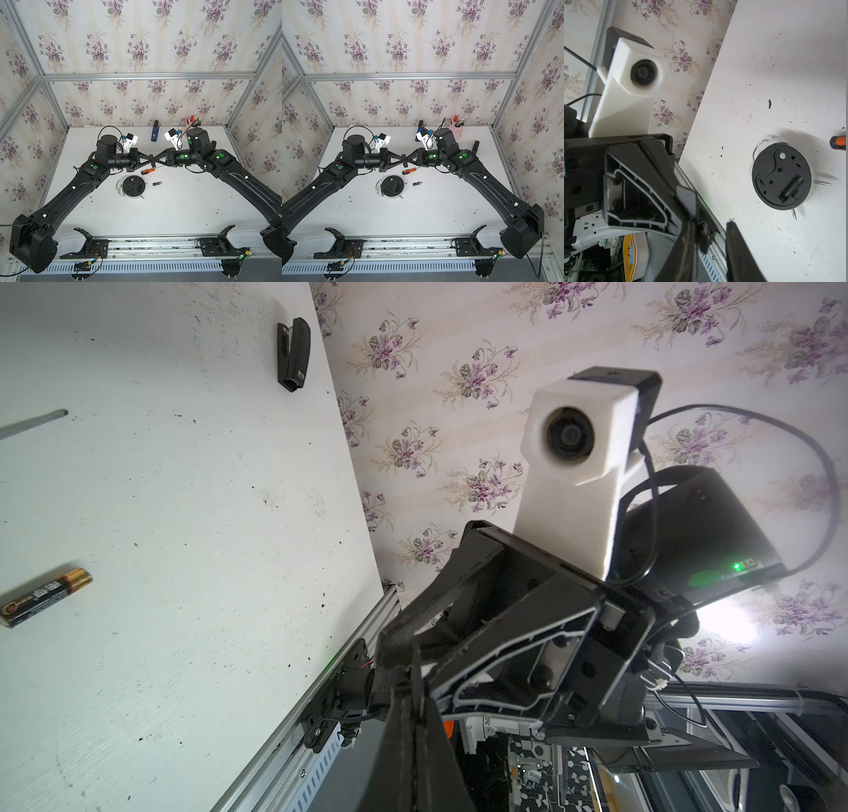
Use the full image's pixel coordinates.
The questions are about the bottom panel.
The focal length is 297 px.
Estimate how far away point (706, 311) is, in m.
0.517
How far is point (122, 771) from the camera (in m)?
0.250
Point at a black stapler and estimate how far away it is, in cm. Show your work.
Pixel: (295, 356)
Edges: (277, 354), (310, 354)
Size in the image = 310 - 277 = 33 px
Real size: about 5.2 cm
Distance from the camera = focal length * real size / size in the image = 297 * 5.2 / 33 = 46.8 cm
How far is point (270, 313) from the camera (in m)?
0.480
